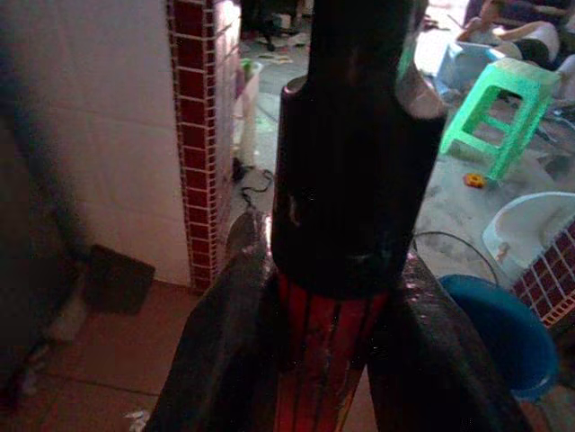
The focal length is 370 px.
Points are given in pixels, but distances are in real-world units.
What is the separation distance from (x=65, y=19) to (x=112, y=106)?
145 mm

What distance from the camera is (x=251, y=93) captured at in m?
1.163

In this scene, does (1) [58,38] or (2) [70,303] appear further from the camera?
(2) [70,303]

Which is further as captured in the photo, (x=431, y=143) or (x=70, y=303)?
(x=70, y=303)

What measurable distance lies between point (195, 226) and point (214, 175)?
0.155 meters

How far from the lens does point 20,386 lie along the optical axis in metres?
0.780

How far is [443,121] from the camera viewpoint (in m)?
0.057

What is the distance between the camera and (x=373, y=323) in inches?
2.66

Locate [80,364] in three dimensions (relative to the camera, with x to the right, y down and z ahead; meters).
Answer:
(-0.477, 0.342, 0.826)

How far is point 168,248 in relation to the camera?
909mm

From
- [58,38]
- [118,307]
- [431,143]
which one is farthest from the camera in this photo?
[118,307]

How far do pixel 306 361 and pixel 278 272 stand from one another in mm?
20

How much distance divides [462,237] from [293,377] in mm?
1344

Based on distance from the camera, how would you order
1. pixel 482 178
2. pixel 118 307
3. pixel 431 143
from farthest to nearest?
pixel 482 178
pixel 118 307
pixel 431 143

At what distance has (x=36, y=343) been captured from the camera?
810mm

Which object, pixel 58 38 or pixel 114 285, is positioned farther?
pixel 114 285

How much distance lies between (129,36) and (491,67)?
142.5 cm

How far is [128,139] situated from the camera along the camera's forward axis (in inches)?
27.69

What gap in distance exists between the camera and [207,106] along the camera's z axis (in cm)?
62.4

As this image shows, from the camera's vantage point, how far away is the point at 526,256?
114.3cm

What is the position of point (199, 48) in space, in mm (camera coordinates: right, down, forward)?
(-139, -255, 560)

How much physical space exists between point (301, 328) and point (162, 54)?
615mm

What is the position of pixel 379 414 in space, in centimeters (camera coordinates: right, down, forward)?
(1.7, 3.9, 7.0)
